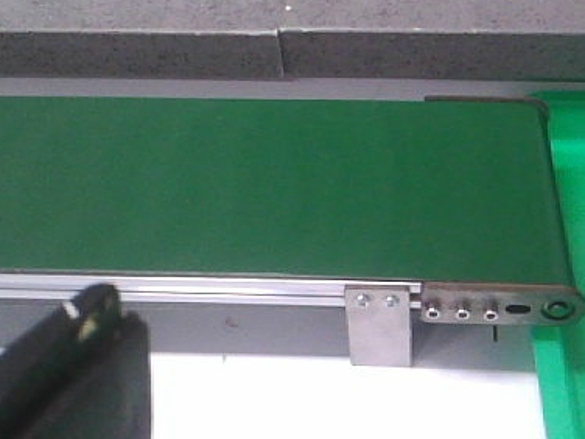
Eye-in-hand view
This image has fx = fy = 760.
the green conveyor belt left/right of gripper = Left
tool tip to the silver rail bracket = 295 millimetres
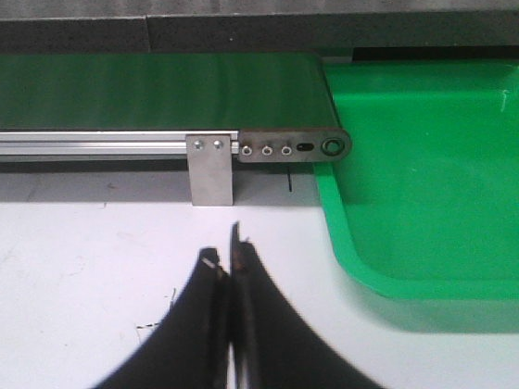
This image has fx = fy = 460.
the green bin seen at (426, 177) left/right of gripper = Right
